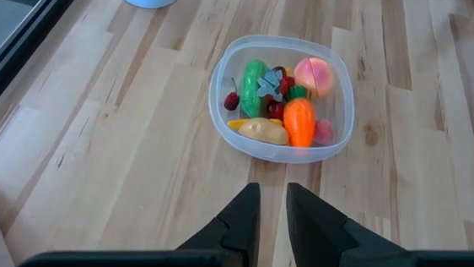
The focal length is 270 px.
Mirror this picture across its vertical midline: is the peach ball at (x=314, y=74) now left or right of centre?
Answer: Left
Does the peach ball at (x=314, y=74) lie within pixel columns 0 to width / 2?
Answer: No
